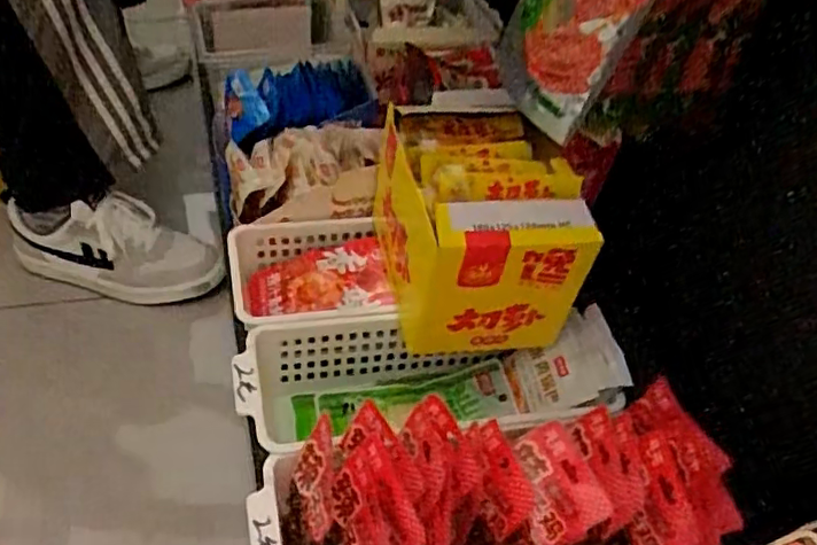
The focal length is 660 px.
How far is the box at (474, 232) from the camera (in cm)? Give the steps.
Endpoints: (486, 140), (486, 354)
Physical size: about 18.1 cm
Apparent size = 354 - 140 = 214 px
Depth = focal length * physical size / apparent size = 660 * 18.1 / 214 = 55.8 cm
